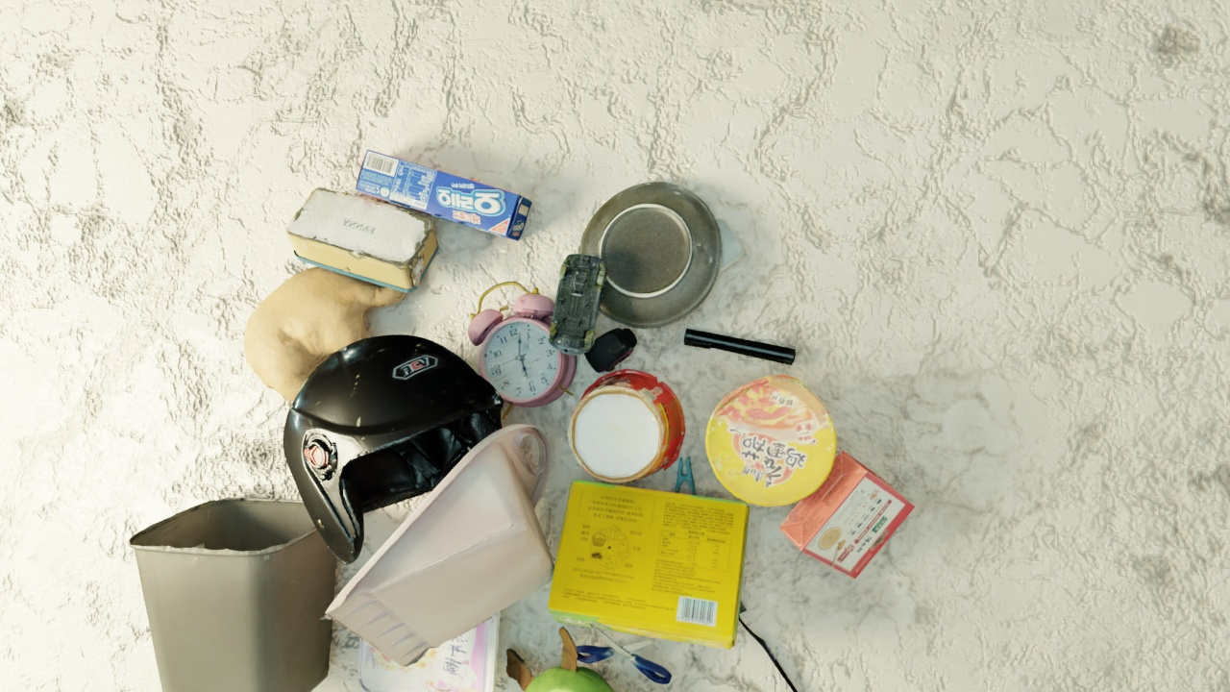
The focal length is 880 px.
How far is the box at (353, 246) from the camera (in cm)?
108.3
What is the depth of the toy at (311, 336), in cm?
110.1
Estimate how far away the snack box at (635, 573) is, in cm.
100.7
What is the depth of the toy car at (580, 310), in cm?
102.7
